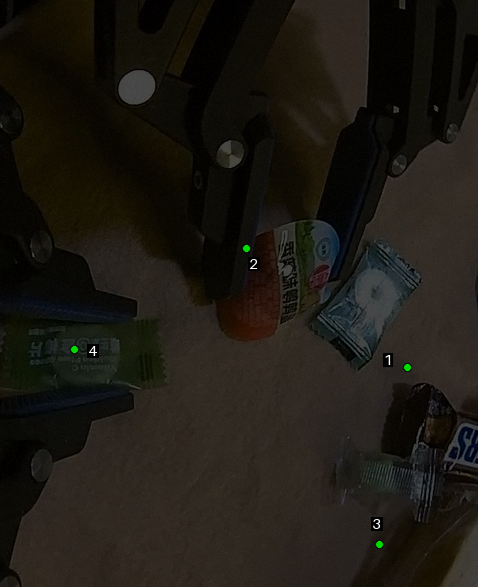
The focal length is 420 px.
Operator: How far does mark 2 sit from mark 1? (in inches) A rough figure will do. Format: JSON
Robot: {"value_in": 3}
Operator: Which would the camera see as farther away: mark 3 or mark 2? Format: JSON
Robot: {"value": "mark 3"}
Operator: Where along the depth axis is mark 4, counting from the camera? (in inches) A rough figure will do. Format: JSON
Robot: {"value_in": 4}
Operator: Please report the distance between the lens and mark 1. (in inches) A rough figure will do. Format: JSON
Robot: {"value_in": 6}
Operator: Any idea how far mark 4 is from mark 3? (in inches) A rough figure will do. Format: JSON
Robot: {"value_in": 5}
